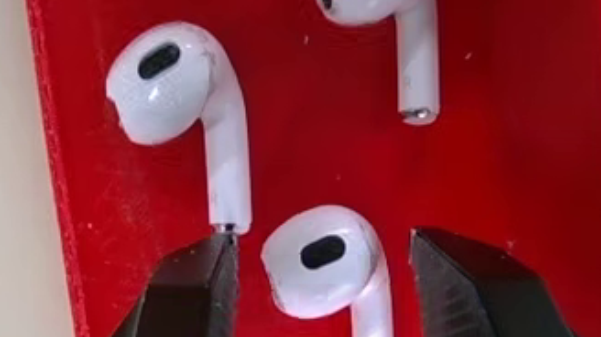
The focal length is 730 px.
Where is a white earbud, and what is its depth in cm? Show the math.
Position in the image: (171, 81)
Endpoints: (144, 32), (244, 232)
Apparent span = sqrt((244 - 144)^2 + (232 - 32)^2) = 224 px
Real span ≈ 3.6 cm
Distance = focal length * real span / apparent span = 730 * 3.6 / 224 = 11.7 cm
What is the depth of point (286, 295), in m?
0.12
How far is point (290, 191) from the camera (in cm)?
12.5
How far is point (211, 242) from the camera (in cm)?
9.5
